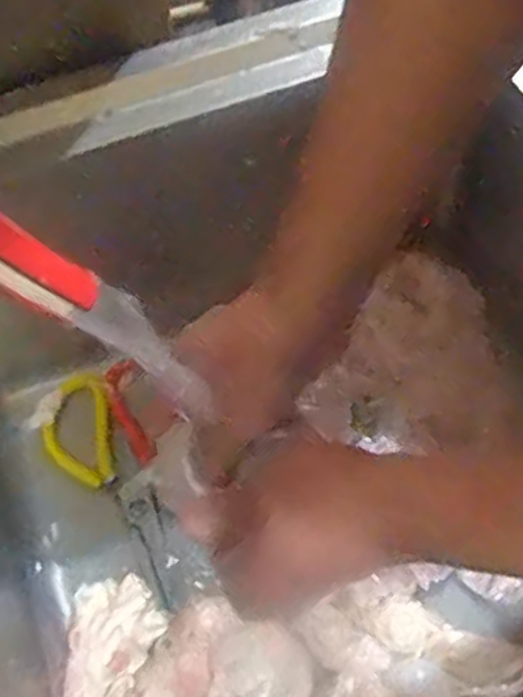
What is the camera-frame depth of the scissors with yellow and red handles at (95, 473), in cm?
61.8
